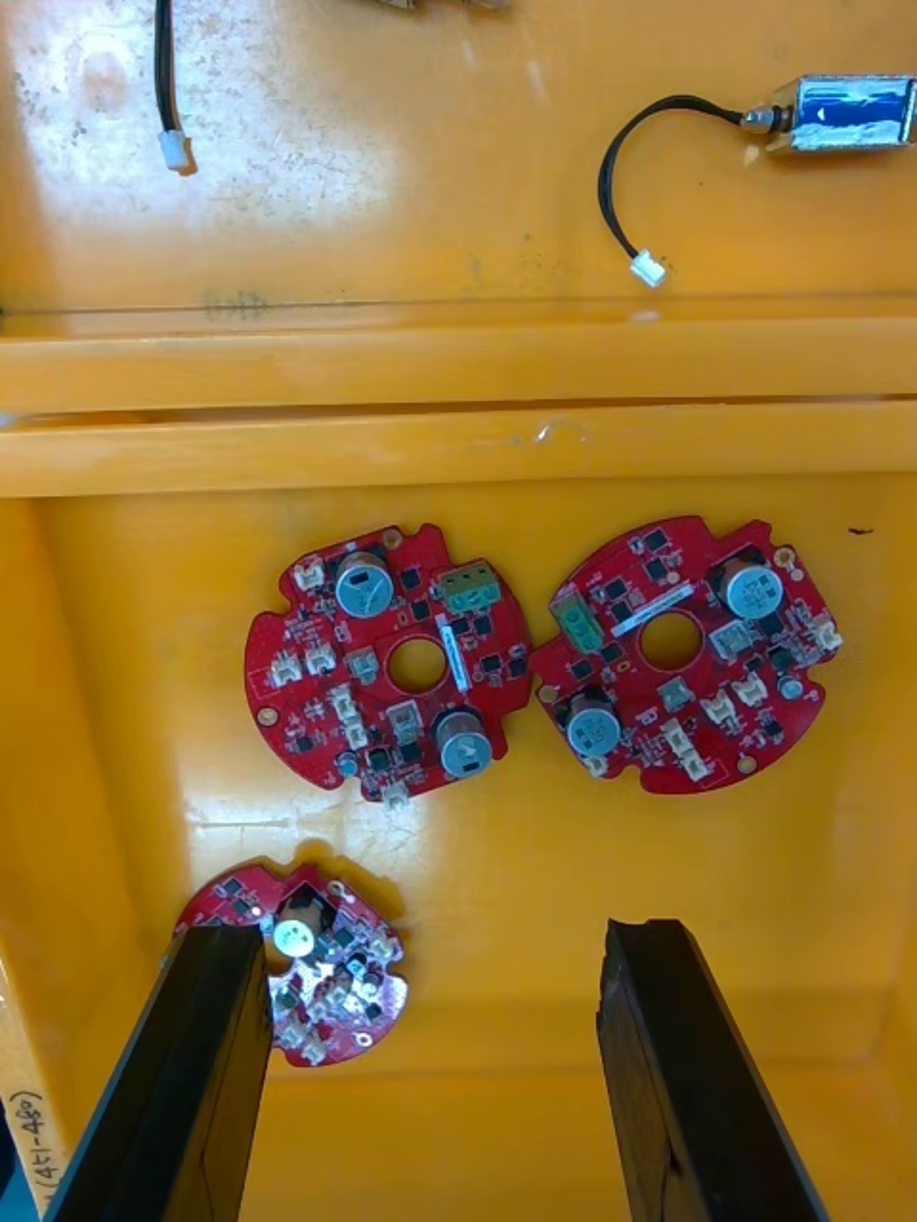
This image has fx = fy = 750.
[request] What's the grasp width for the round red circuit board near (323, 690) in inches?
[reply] 3.6 inches
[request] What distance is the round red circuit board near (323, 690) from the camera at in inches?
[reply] 9.3 inches
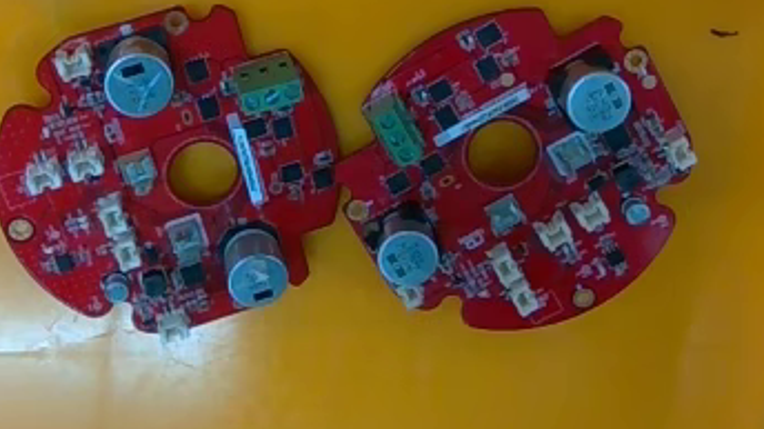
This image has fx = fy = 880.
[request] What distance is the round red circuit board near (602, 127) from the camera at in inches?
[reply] 8.5 inches
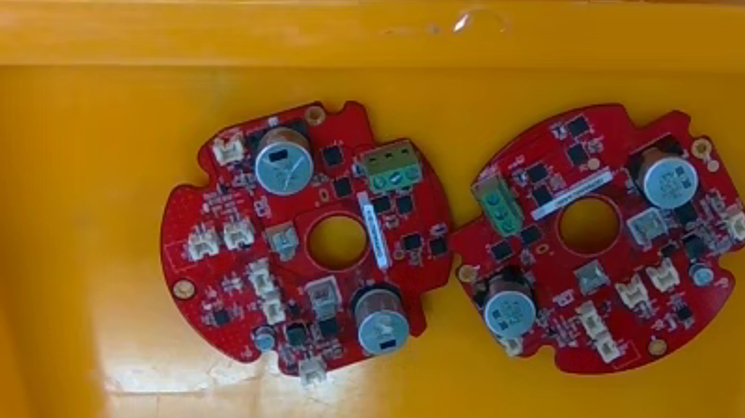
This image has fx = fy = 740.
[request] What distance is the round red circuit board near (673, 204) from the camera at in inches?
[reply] 8.5 inches
